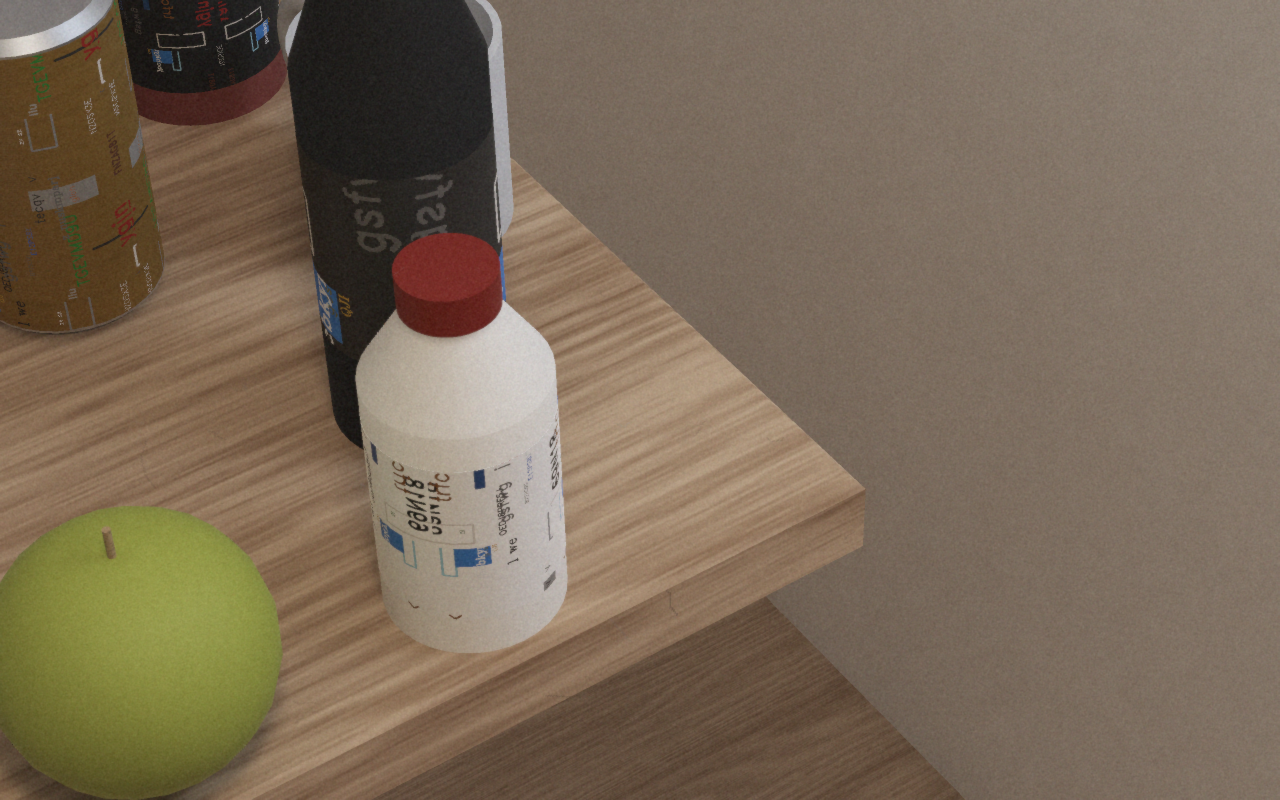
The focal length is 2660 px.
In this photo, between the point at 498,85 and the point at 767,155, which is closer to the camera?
the point at 498,85

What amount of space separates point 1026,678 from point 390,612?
704 millimetres

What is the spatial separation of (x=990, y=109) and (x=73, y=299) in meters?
0.517

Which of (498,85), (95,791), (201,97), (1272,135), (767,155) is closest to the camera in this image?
(95,791)

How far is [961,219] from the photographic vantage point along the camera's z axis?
131.8cm

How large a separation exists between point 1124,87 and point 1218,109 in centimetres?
5.9

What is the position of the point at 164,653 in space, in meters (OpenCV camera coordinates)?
(-0.128, 0.068, 0.714)

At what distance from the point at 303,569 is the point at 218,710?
0.108 m

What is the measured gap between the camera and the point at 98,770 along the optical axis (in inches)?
28.46

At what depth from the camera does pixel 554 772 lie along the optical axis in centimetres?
158.8

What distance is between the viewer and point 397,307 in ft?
2.423

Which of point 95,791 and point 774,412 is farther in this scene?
point 774,412

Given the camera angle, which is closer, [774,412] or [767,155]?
[774,412]

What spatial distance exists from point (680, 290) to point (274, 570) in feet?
2.664

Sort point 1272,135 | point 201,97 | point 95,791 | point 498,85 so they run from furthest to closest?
point 1272,135, point 201,97, point 498,85, point 95,791

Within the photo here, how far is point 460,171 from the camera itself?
79.4 centimetres

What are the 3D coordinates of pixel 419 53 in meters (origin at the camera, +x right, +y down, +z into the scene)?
(-0.064, -0.100, 0.765)

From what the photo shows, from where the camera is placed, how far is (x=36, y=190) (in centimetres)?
86.6

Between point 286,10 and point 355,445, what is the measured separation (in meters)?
0.180

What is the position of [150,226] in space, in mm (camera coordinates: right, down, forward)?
(-168, -60, 911)

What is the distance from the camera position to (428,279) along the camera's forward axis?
2.401ft

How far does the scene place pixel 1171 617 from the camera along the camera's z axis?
130.0 cm

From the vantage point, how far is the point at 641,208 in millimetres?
1619
